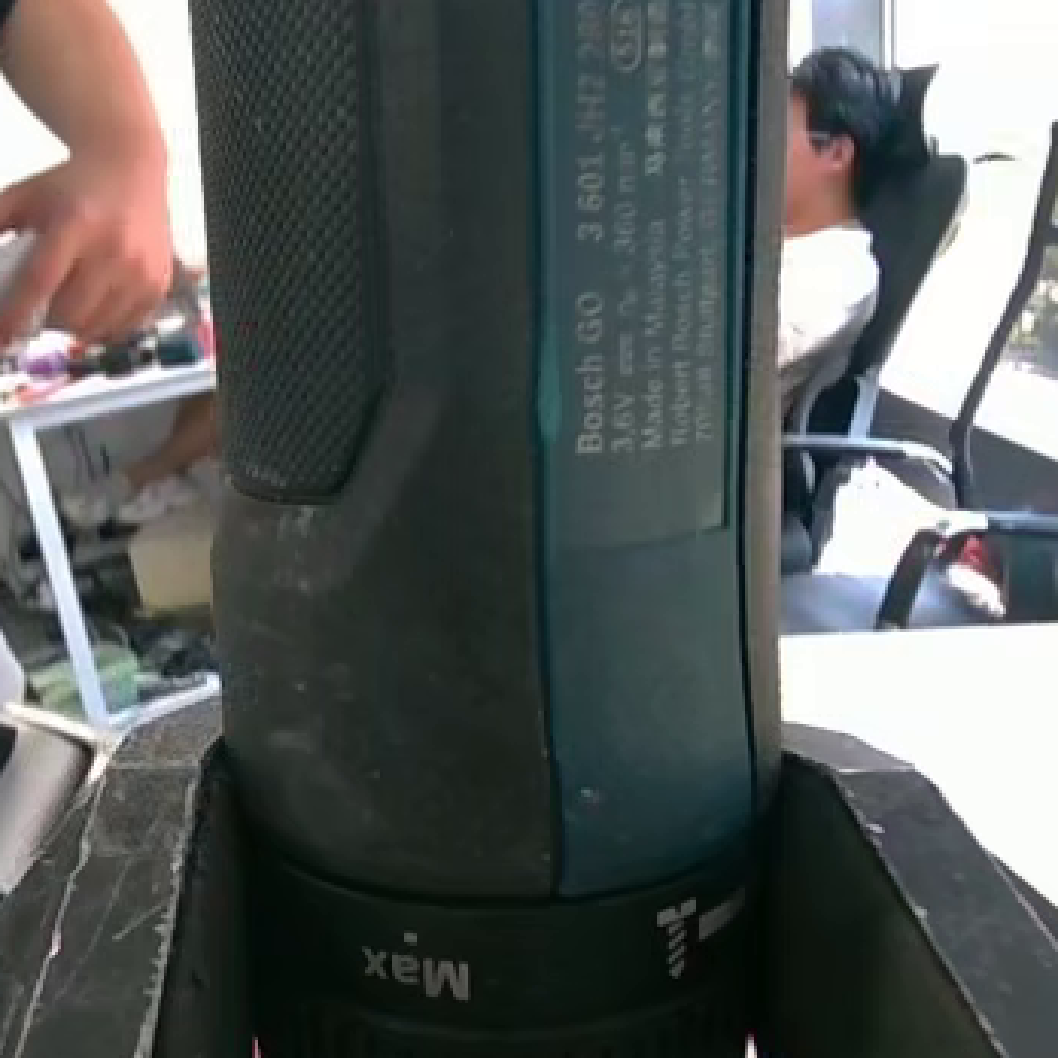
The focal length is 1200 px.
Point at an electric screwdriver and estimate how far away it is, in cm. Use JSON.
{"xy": [497, 98], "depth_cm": 6.0}
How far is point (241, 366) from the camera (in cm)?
7.1
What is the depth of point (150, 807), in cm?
7.5
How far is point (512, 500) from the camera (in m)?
0.07
